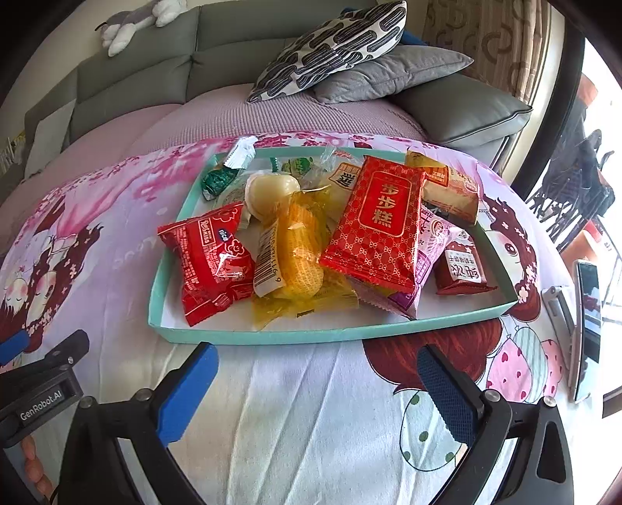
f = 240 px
The distance from the camera to the yellow corn packet at pixel (298, 253) comes out to 14cm.
Between the cartoon-print cloth at pixel (296, 407) and the spot at (226, 77), the one that comes first in depth is the cartoon-print cloth at pixel (296, 407).
By my estimate, the pink packet at pixel (432, 249) is 16cm from the camera.
